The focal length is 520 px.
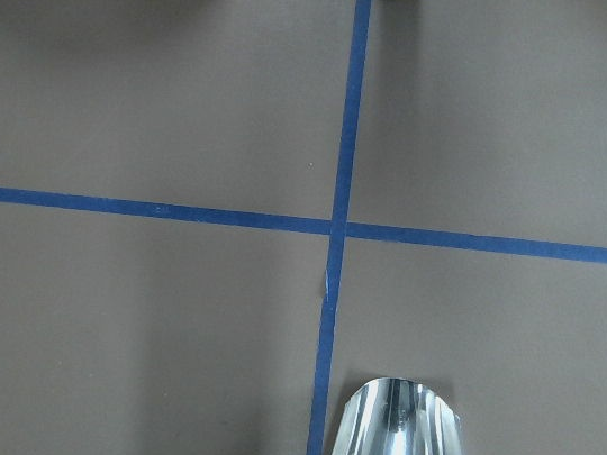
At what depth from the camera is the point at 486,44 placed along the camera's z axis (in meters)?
0.35

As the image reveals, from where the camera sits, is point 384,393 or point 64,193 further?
point 64,193

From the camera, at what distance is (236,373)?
13.71 inches

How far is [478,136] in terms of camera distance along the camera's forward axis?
0.35m

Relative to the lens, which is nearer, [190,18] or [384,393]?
[384,393]

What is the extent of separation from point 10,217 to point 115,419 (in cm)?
15.9

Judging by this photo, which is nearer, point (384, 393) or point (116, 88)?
point (384, 393)

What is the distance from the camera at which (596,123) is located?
0.34 metres

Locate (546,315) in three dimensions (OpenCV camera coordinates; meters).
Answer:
(0.158, 0.057, 0.340)

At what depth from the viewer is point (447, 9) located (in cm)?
34.9

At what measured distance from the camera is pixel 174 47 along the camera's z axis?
0.36 meters

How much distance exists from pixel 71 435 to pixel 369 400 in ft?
0.68

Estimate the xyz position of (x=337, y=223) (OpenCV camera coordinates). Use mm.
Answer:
(23, -3, 348)

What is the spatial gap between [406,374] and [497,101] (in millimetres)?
189

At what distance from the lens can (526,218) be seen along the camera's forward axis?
0.34 m

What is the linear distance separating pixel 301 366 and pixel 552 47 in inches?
10.48

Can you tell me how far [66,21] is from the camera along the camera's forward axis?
1.184 ft

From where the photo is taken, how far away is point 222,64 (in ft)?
1.17

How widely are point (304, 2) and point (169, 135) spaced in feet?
0.42

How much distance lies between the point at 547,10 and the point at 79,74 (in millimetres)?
317

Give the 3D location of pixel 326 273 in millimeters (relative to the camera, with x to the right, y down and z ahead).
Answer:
(15, 31, 347)
